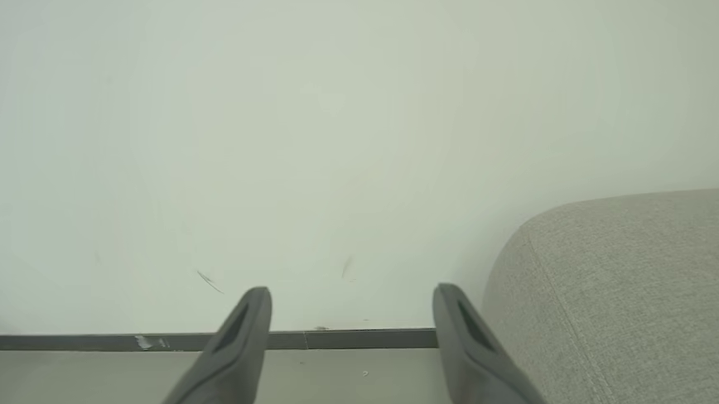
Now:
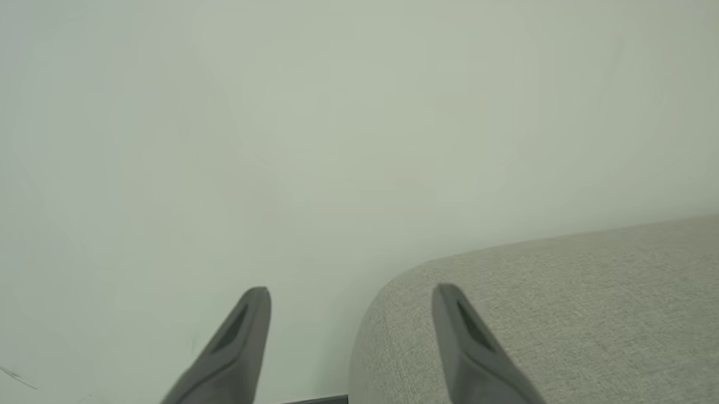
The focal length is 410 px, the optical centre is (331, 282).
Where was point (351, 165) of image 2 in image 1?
[507, 117]
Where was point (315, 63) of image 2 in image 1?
[489, 28]
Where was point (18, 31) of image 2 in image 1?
[262, 6]
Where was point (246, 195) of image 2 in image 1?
[412, 141]
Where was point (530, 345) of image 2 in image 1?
[662, 252]
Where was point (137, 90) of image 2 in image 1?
[342, 53]
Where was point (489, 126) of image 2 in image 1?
[641, 84]
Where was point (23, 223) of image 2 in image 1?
[238, 158]
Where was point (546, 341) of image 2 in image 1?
[676, 250]
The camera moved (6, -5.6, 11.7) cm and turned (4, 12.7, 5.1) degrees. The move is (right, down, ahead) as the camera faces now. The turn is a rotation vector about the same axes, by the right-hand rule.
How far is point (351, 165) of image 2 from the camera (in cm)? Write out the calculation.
Match in image 1: (507, 117)
Lens distortion: small
Corrected for the turn = (507, 117) rotated by (-4, -12.7, -5.1) degrees = (392, 149)
Parallax in x = 392 - 351 = 41 px
Pixels from centre = 392 - 331 = 61 px
Depth = (focal length * move right - pixels from centre * move ahead) / parallax = (410 * 6 - 61 * 11.7) / 41 = (2460 - 713.7) / 41 = 1746.3 / 41 = 42.6 cm
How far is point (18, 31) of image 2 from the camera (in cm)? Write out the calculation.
Match in image 1: (262, 6)
Lens distortion: too large to triangulate
Depth by eye ≈ 33.7 cm
